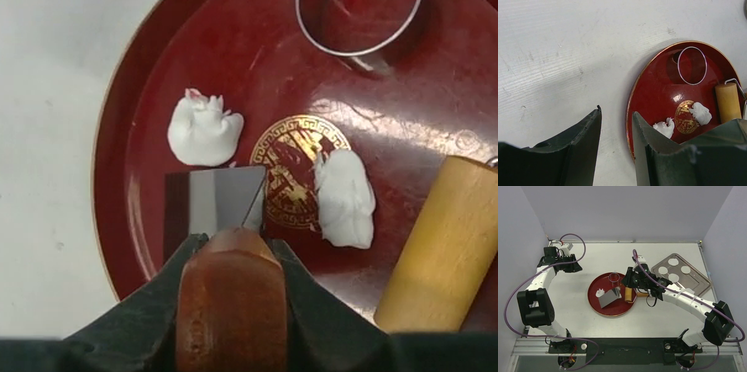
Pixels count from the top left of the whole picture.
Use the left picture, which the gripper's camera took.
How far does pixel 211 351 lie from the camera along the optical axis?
81mm

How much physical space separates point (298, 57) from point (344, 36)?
3.1 cm

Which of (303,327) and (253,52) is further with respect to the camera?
(253,52)

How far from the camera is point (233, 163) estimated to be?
1.164 ft

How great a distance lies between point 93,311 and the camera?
0.411 meters

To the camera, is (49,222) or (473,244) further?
(49,222)

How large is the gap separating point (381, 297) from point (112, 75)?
23.6cm

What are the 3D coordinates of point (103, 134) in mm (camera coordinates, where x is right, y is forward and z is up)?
(-105, 385, 38)

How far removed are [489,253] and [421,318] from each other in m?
0.044

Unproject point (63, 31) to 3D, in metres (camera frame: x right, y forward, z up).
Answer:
(-0.154, 0.444, 0.129)

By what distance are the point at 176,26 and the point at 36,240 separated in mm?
214

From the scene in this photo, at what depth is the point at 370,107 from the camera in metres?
0.312

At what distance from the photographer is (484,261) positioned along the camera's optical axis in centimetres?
25.1

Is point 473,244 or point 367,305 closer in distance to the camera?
point 473,244

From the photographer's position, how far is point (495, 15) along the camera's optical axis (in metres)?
0.280

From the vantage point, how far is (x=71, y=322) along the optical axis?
42.2 centimetres

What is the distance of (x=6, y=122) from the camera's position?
1.549ft
